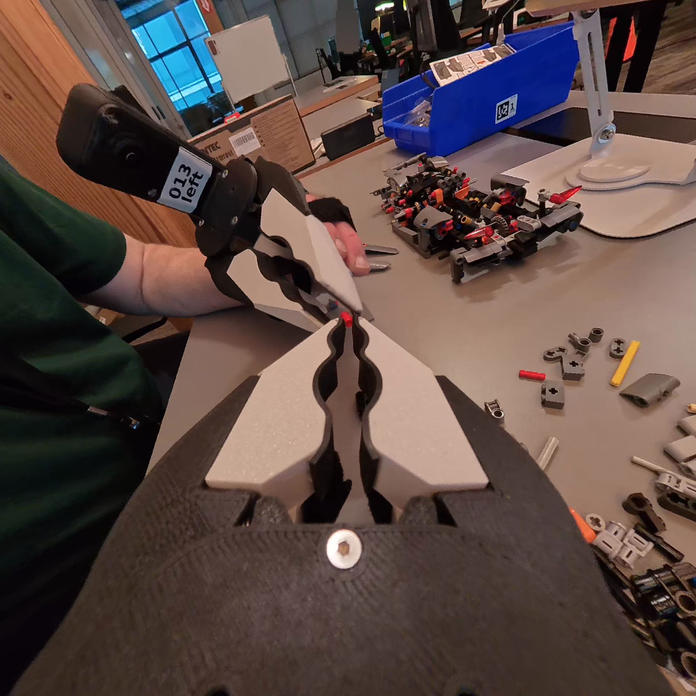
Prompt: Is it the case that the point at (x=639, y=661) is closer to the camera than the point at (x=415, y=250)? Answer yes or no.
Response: Yes

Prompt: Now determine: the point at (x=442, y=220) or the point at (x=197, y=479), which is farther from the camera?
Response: point at (x=442, y=220)

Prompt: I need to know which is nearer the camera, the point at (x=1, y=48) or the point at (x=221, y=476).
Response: point at (x=221, y=476)

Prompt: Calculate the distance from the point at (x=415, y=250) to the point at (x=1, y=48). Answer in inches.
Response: 28.7

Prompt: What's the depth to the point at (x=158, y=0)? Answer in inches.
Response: 169.2

